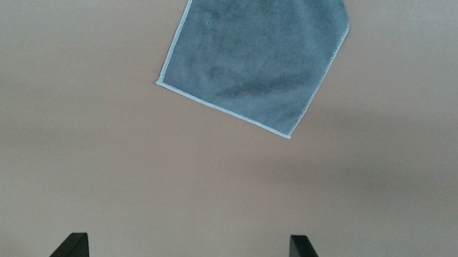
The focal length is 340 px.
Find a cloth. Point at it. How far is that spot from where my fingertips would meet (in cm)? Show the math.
Where the fingertips would meet: pixel (192, 242), depth ≈ 16.4 cm
Cloth: pixel (262, 28), depth ≈ 51.2 cm
Ahead = object depth - fingertip depth = 51.2 - 16.4 = 34.8 cm
Right of the fingertips ≈ 8.2 cm
Down from the fingertips ≈ -19.5 cm
Straight-line distance = √(ahead² + right² + down²) = √(34.8² + 8.2² + (-19.5)²) = 40.7 cm
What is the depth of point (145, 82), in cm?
54.0
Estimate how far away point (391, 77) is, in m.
0.526
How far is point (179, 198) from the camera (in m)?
0.594
